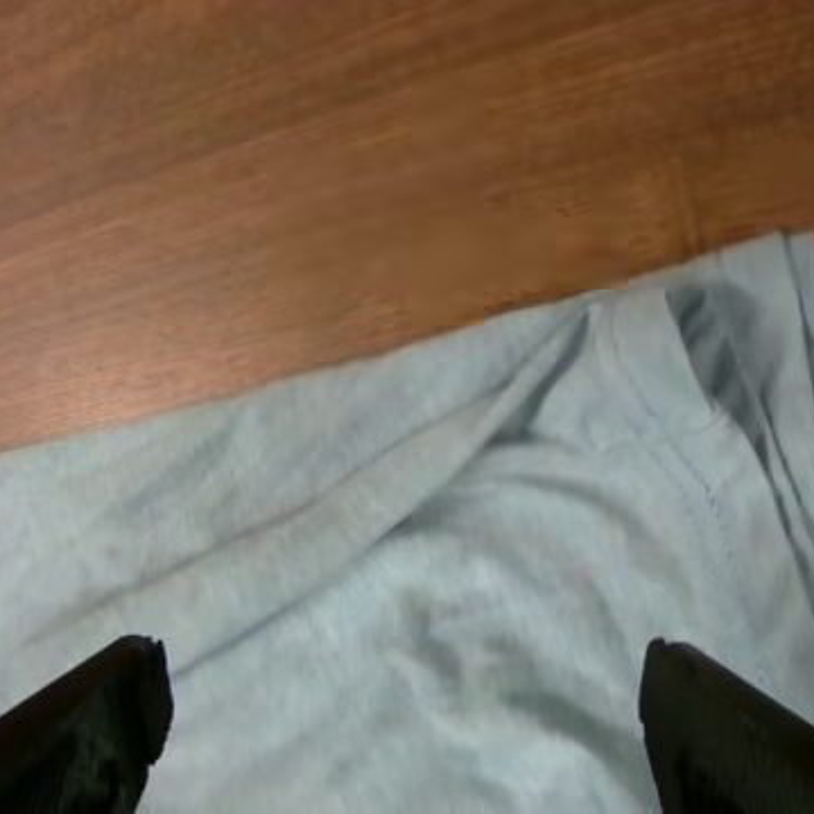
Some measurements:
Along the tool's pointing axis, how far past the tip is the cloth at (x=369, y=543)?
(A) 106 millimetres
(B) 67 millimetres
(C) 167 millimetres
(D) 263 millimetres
(A) 106 millimetres

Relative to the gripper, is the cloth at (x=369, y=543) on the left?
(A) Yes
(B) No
(A) Yes

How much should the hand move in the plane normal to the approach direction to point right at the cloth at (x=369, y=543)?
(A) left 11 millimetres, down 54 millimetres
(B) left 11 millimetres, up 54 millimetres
(A) left 11 millimetres, down 54 millimetres

